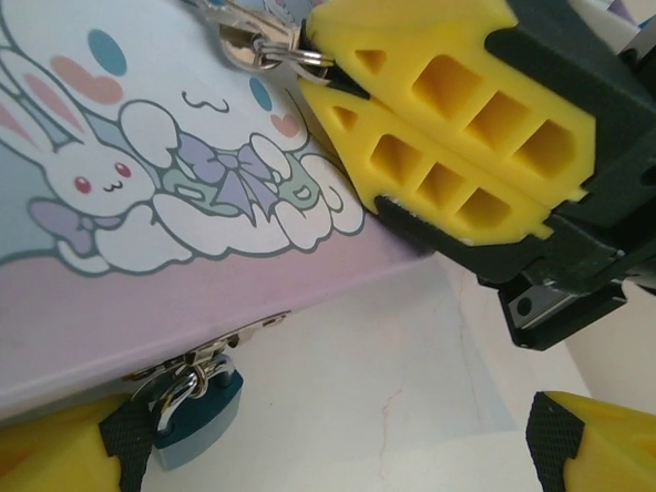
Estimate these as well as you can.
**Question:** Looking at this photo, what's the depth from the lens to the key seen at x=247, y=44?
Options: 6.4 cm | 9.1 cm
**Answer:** 9.1 cm

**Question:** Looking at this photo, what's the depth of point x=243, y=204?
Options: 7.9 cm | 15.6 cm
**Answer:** 7.9 cm

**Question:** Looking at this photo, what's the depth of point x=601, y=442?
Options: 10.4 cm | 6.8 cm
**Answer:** 6.8 cm

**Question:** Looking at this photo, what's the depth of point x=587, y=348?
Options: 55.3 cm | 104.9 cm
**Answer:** 55.3 cm

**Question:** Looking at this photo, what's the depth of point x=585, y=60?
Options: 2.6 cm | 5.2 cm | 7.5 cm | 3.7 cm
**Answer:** 7.5 cm

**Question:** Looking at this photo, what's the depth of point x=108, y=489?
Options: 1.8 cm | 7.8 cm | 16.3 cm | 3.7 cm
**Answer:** 7.8 cm

